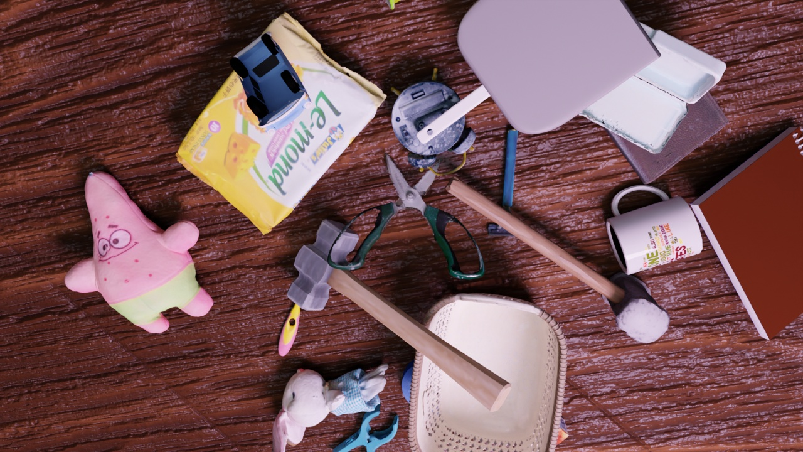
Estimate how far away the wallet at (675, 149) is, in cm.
70.1
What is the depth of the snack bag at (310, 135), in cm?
71.6
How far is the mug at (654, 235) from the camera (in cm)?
72.8
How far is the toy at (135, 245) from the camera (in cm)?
77.6
